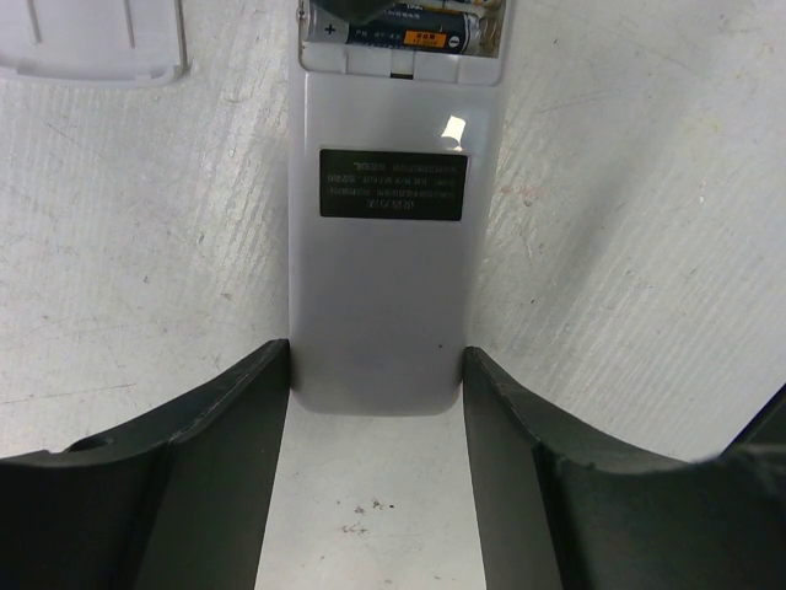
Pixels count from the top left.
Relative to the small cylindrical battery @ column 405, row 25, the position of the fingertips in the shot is lower.
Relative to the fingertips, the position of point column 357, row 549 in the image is lower.
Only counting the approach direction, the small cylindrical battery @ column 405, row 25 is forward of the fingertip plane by 4 cm.
